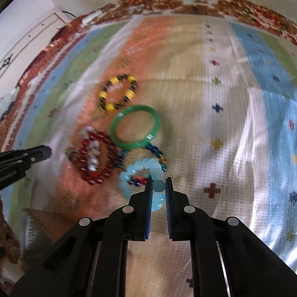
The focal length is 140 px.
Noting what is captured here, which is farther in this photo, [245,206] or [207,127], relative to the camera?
[207,127]

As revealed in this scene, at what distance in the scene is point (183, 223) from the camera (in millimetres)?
70

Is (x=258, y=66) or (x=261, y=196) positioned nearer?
(x=261, y=196)

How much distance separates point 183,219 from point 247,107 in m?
0.19

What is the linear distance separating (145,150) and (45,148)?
15.2 centimetres

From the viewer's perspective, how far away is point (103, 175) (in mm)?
179

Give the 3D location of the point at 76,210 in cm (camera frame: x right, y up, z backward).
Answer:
(-10.9, -9.1, -17.4)

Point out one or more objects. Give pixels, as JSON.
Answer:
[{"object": "multicolour bead bracelet", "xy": [159, 154]}, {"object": "white cabinet", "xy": [25, 36]}, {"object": "light blue bead bracelet", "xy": [138, 176]}]

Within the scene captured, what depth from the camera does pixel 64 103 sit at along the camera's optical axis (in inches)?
10.31

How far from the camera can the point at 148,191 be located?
0.10 metres

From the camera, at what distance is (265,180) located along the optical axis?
129mm

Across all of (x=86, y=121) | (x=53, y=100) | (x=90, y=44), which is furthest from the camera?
(x=90, y=44)

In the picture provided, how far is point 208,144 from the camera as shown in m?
0.16

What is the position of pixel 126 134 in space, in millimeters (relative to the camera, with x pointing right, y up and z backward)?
(-32, 19, -199)

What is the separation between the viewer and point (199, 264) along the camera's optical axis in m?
0.04

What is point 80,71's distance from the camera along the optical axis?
0.30 m

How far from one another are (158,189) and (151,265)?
10.2cm

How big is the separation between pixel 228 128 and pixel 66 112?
0.957ft
